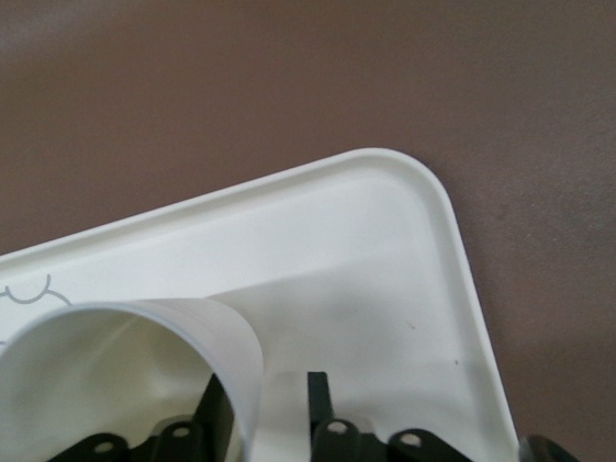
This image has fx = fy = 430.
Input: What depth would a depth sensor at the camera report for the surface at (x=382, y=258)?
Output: ~182mm
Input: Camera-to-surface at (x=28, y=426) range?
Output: ~134mm
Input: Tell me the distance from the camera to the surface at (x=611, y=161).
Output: ~172mm
